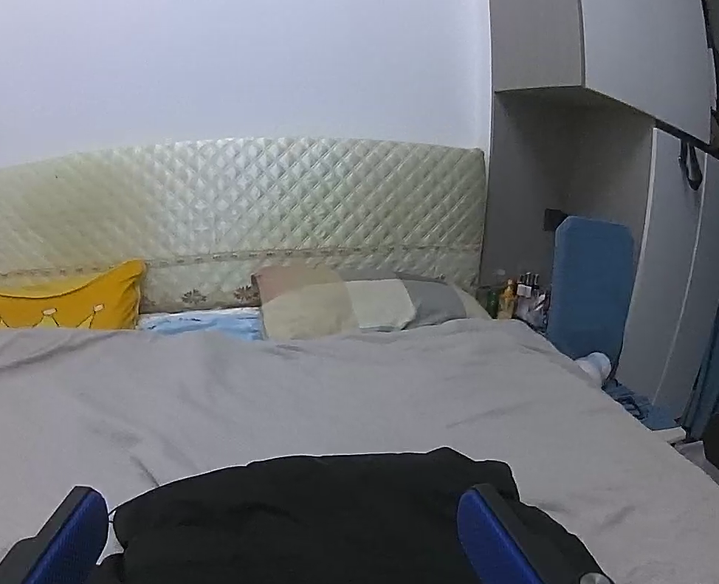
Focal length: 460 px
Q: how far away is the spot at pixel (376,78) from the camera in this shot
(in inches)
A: 55.6
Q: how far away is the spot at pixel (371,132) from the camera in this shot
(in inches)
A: 57.3
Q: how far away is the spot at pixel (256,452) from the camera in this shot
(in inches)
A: 26.4
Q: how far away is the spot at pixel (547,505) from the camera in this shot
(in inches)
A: 22.6
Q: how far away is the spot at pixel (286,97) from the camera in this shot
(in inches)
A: 53.0
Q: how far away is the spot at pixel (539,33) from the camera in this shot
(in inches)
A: 45.6
